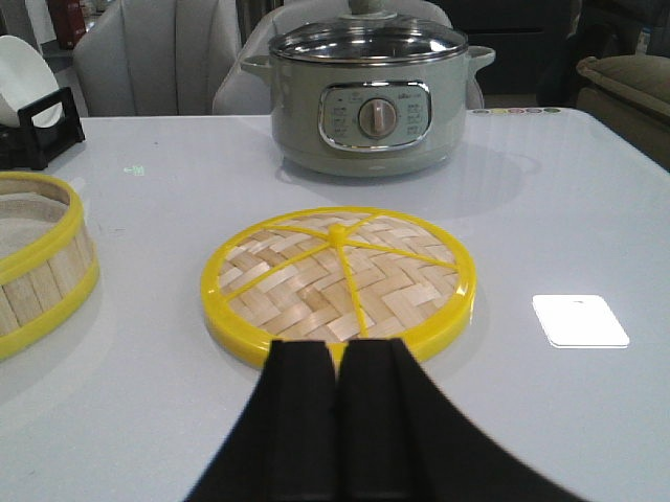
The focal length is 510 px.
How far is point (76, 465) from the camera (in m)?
0.29
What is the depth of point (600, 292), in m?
0.41
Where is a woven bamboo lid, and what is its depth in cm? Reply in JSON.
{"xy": [341, 280], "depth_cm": 37.8}
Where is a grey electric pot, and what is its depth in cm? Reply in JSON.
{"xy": [369, 89], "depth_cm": 53.5}
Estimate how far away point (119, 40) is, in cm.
144.2
